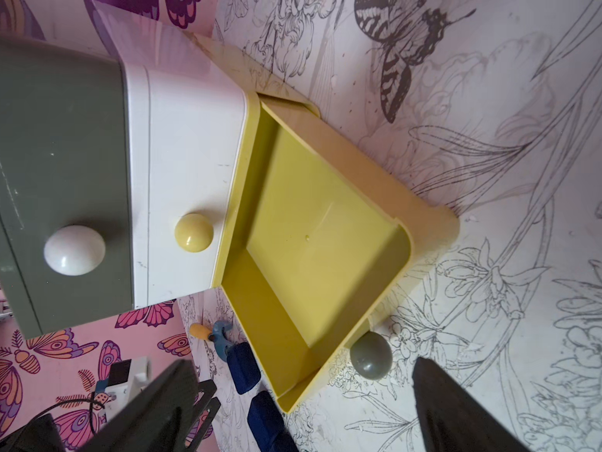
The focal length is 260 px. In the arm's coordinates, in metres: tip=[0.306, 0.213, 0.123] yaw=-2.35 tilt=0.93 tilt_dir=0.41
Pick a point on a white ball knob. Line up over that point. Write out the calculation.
White ball knob: pixel (76, 245)
Spot straight below the gripper: (446, 293)
Offset right in the image ≈ -0.131 m
Offset up in the image ≈ 0.031 m
Image right, in the arm's axes = (cos(yaw), sin(yaw)) = (cos(-2.35), sin(-2.35)) = (-0.703, -0.711)
Image up, in the arm's axes = (-sin(yaw), cos(yaw)) = (0.711, -0.703)
Move = offset right * image right + offset up * image up = -0.131 * (-0.703, -0.711) + 0.031 * (0.711, -0.703) = (0.114, 0.071) m
Target = tip + move = (0.306, 0.213) + (0.114, 0.071) = (0.420, 0.284) m
Distance to move = sqrt(0.114^2 + 0.071^2) = 0.134 m
Lined up to begin with (within 0.02 m)? 0.134 >= 0.02, so no
